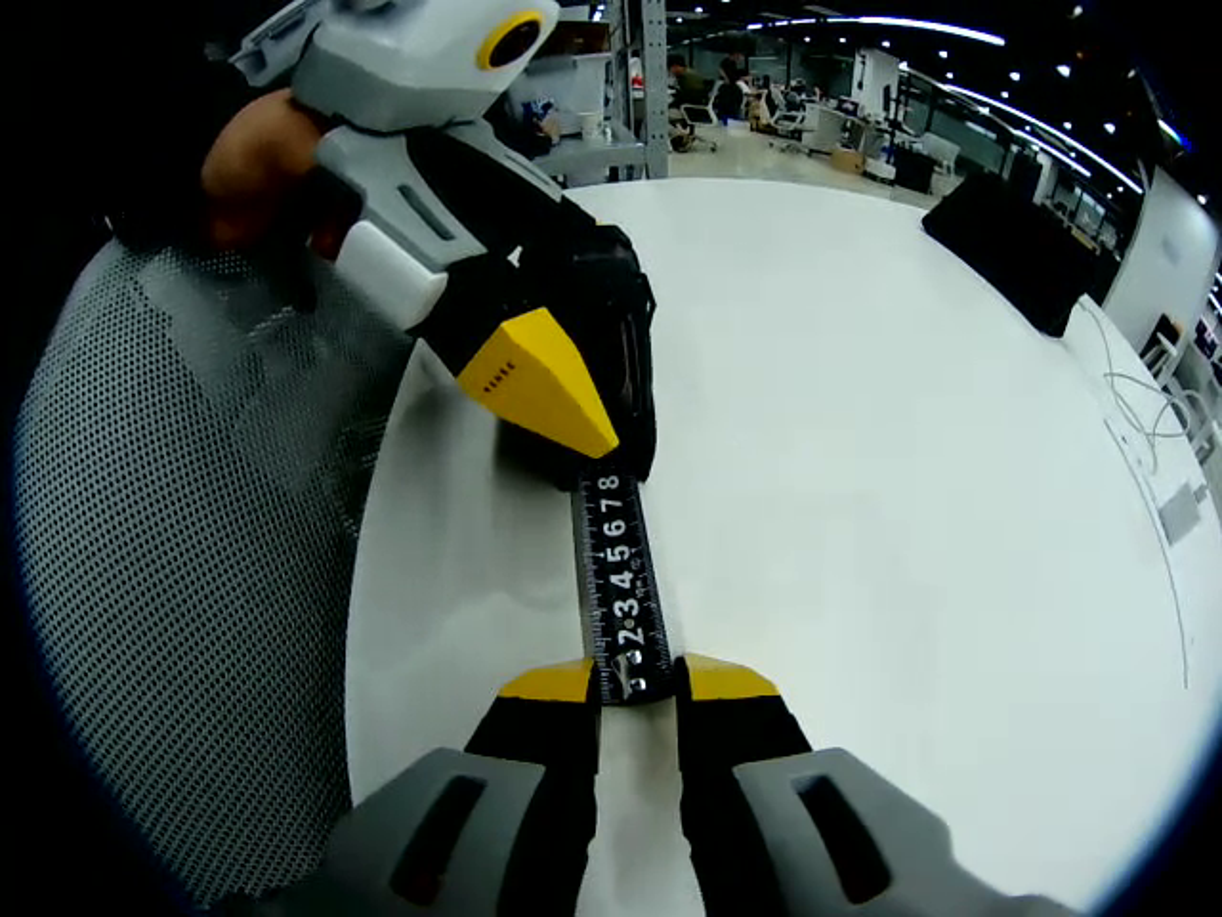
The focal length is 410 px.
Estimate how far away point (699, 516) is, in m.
0.155
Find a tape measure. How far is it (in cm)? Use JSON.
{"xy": [617, 581], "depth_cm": 12.6}
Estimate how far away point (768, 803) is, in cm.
4.5
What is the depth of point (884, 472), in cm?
16.0
